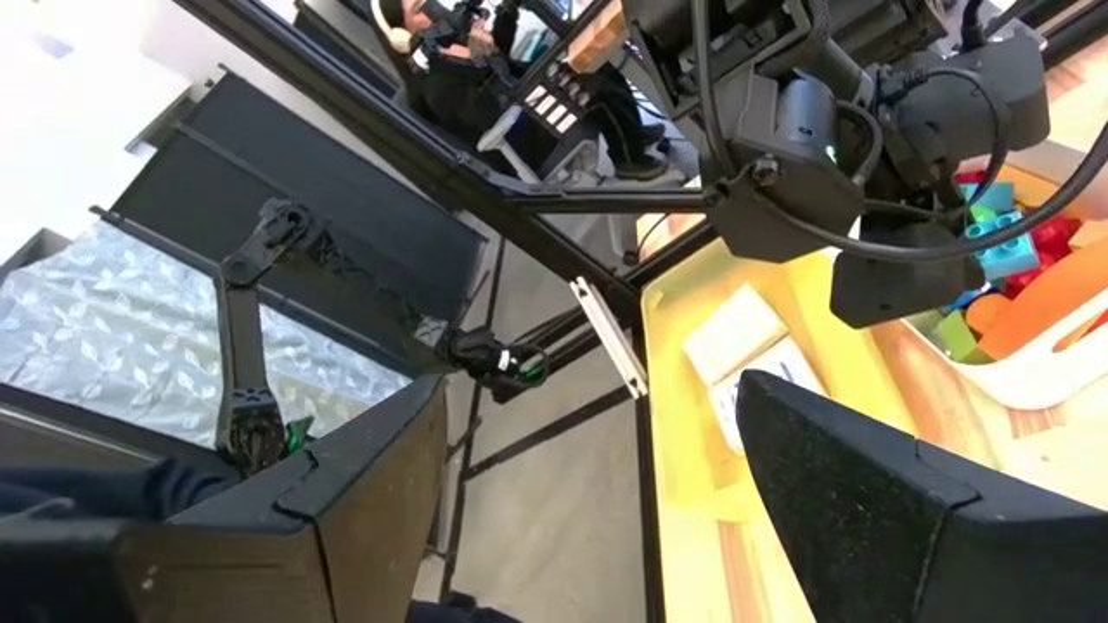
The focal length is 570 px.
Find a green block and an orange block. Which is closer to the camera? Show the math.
Green block: at (953, 336), depth: about 37.4 cm
Orange block: at (1063, 288), depth: about 30.8 cm
Comparison: 30.8 < 37.4
Answer: orange block
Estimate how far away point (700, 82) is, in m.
0.24
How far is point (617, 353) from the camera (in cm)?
64.0
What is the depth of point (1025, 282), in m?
0.35
